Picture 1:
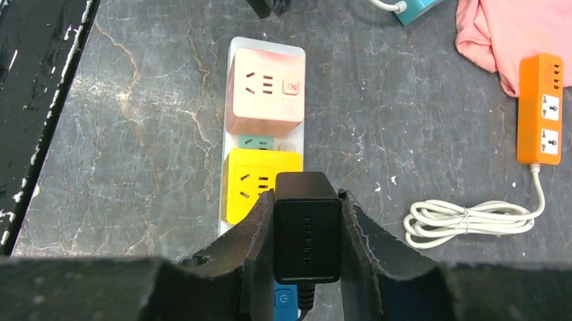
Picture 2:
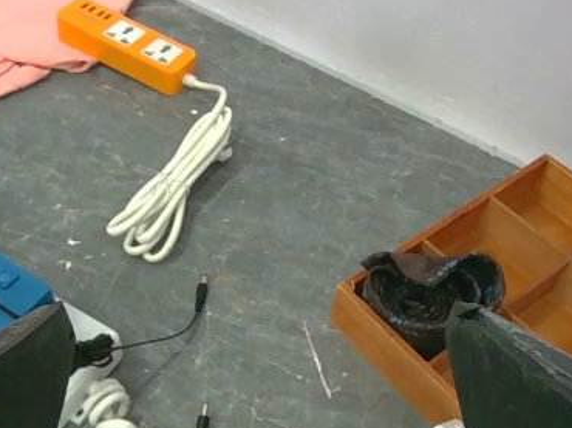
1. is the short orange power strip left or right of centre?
left
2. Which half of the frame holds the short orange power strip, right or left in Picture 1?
right
